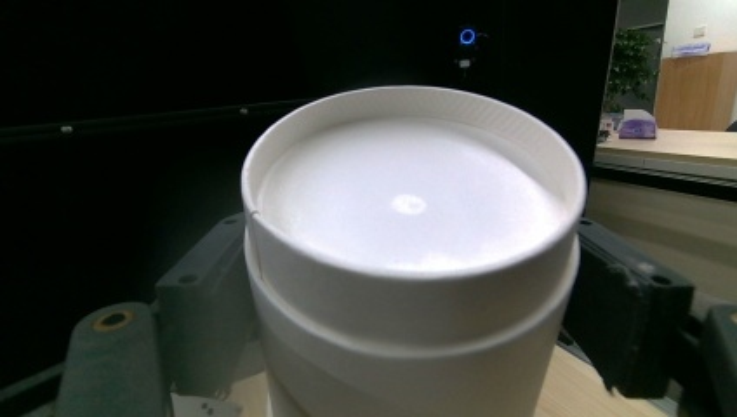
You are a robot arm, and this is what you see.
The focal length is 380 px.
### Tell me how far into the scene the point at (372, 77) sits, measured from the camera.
About 4.4 ft.

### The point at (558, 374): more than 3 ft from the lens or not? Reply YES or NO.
NO

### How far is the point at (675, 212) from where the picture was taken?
Maybe 4.5 ft.

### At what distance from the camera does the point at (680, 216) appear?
Its depth is about 4.5 ft.

